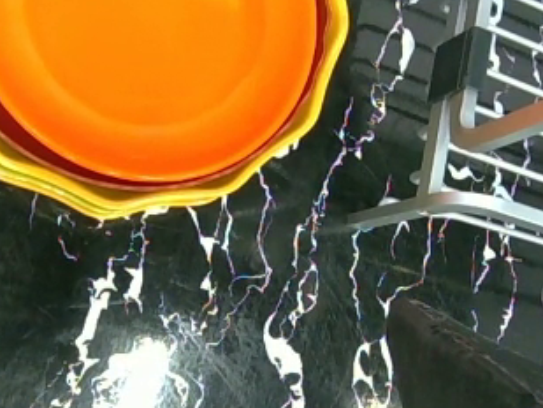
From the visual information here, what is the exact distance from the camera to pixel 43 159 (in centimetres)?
26.7

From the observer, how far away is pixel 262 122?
30.0 centimetres

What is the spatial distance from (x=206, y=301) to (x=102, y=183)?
100mm

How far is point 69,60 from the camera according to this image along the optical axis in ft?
0.900

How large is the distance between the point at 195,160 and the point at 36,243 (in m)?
0.092

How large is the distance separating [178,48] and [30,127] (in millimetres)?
73

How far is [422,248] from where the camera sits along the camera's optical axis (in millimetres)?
396

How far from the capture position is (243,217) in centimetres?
35.7

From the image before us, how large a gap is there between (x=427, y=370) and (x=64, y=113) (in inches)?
7.59

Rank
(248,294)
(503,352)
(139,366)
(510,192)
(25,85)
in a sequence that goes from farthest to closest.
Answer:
(510,192), (248,294), (139,366), (25,85), (503,352)

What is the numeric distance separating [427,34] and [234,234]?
0.170 m

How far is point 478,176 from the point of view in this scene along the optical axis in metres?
0.417

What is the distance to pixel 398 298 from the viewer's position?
38.6 centimetres

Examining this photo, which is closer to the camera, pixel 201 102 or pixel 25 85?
pixel 25 85

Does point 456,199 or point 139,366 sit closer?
point 456,199

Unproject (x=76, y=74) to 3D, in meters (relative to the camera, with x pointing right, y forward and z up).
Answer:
(-0.080, 0.275, 0.053)

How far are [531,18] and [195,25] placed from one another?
0.807 feet

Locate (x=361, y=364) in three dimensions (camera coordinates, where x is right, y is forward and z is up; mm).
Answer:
(48, 373, -87)

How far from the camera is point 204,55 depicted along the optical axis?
299 mm

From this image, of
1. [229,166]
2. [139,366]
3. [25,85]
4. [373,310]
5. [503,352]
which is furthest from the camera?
[373,310]

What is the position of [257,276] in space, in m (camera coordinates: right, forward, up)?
(-0.008, 0.356, -0.038)

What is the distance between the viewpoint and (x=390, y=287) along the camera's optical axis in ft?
1.265

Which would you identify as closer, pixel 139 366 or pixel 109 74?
pixel 109 74
